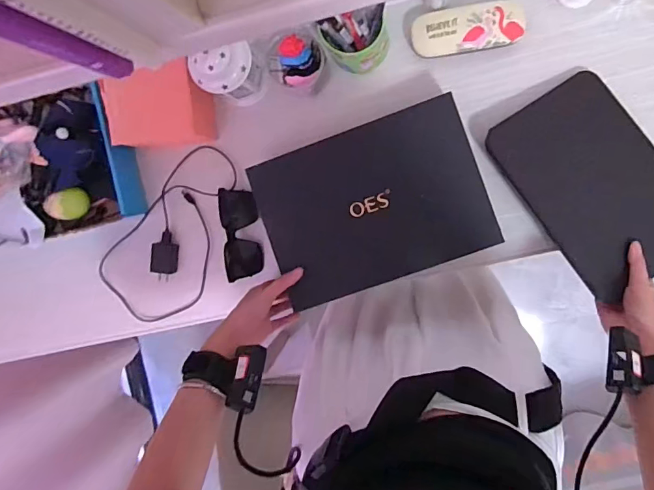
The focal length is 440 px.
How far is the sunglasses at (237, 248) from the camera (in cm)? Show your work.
Opposite edges: (235, 189), (245, 278)
True size: about 14.0 cm
Apparent size = sqrt((245 - 235)^2 + (278 - 189)^2) = 90 px
Depth = focal length * true size / apparent size = 440 * 14.0 / 90 = 68.4 cm
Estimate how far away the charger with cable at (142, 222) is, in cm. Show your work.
Opposite edges: (236, 169), (123, 308)
True size: about 28.1 cm
Apparent size = sqrt((236 - 123)^2 + (308 - 169)^2) = 179 px
Depth = focal length * true size / apparent size = 440 * 28.1 / 179 = 69.1 cm
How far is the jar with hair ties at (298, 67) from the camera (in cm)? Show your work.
Opposite edges: (300, 32), (300, 92)
True size: about 8.6 cm
Apparent size = 92 - 32 = 60 px
Depth = focal length * true size / apparent size = 440 * 8.6 / 60 = 63.1 cm
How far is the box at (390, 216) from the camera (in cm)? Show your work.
Opposite edges: (270, 240), (478, 167)
True size: about 29.7 cm
Apparent size = sqrt((478 - 270)^2 + (240 - 167)^2) = 220 px
Depth = focal length * true size / apparent size = 440 * 29.7 / 220 = 59.4 cm
